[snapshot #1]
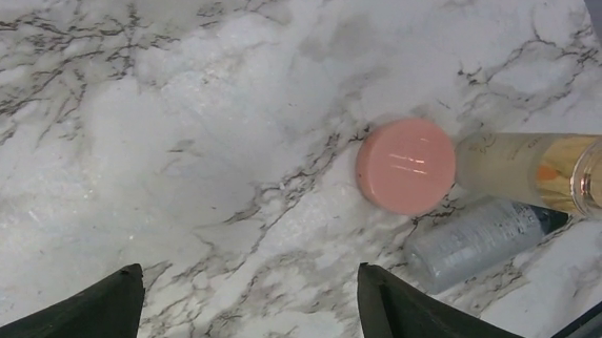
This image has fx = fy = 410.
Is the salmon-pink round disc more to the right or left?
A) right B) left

A)

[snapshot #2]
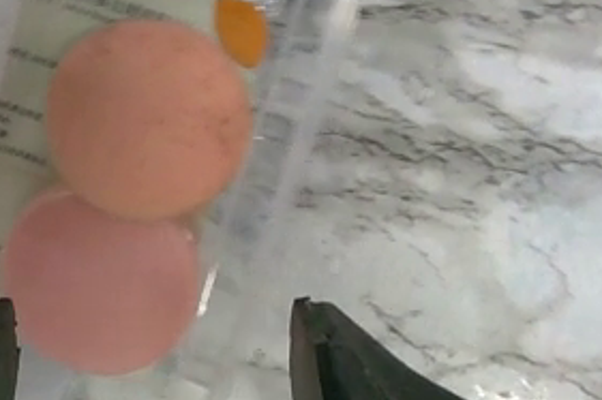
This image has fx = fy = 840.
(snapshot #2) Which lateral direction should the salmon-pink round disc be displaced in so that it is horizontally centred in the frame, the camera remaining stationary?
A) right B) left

A)

